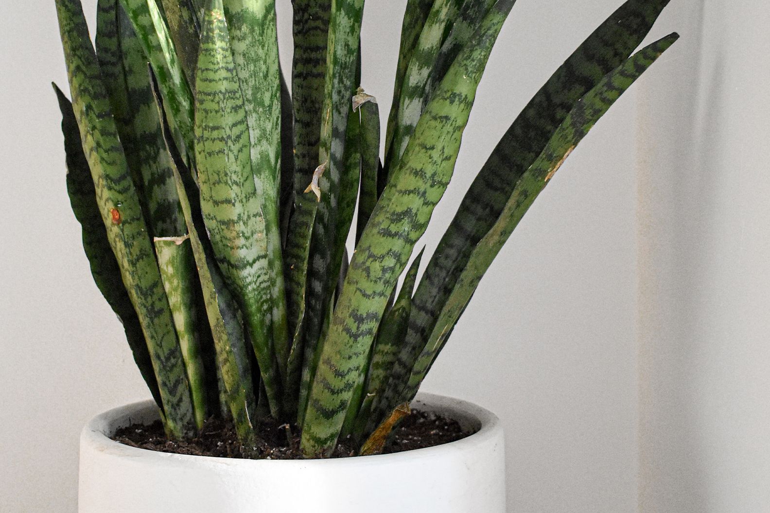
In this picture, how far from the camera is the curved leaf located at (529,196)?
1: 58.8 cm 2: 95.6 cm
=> 1
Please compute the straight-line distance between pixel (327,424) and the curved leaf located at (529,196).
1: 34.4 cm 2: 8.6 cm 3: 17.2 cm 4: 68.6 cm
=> 3
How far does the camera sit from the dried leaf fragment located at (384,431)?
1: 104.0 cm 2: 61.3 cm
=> 2
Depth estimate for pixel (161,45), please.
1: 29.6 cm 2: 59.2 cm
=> 2
